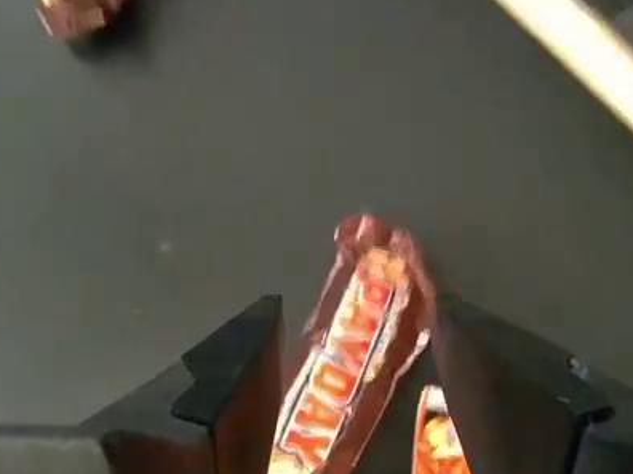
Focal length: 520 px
Operator: Locate a maroon candy bar with one point. (Use "skip" if it's out of view.)
Robot: (349, 361)
Operator: How far does the camera sit from the surface at (608, 71) in centimeters? No need to be exact. Number only.
Robot: 18
